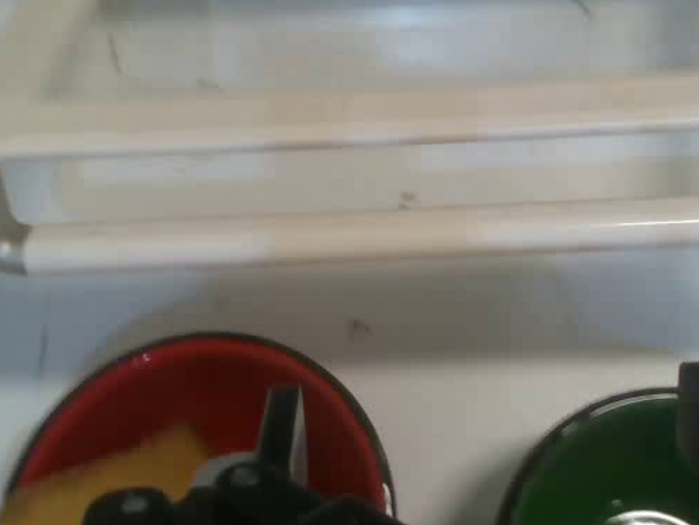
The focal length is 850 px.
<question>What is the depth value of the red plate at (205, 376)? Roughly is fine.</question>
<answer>0.37 meters</answer>
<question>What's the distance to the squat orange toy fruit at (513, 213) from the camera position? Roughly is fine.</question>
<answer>Not in view</answer>
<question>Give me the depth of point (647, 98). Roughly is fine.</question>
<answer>0.30 meters</answer>
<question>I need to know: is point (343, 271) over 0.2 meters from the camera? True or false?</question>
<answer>True</answer>
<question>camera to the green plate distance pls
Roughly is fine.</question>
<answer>0.36 meters</answer>
